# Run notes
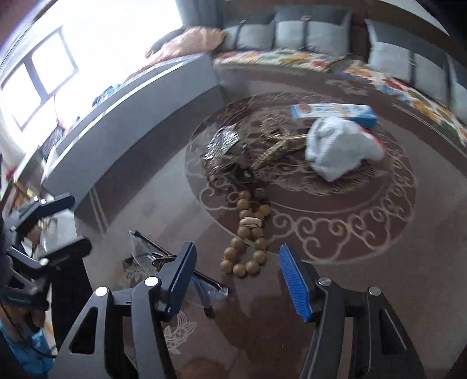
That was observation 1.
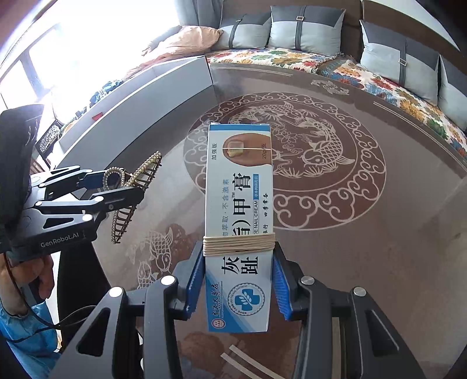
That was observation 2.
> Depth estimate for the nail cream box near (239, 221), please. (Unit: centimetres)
10.5 cm.
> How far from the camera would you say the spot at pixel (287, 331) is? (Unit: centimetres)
13.5 cm.
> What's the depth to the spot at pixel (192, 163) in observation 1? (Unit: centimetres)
24.7 cm.
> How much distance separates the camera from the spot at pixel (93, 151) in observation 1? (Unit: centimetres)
25.8 cm.
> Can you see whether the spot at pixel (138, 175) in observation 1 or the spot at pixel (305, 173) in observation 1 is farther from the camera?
The spot at pixel (138, 175) in observation 1.
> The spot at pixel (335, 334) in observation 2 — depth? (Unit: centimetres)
12.1 cm.
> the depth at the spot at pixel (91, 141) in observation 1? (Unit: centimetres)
24.5 cm.
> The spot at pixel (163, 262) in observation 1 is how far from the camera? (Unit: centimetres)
14.5 cm.
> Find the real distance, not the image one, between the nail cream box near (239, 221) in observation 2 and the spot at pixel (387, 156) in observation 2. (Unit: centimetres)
29.4 cm.
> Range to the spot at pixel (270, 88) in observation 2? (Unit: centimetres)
38.7 cm.
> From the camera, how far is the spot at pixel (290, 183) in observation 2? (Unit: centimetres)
22.4 cm.
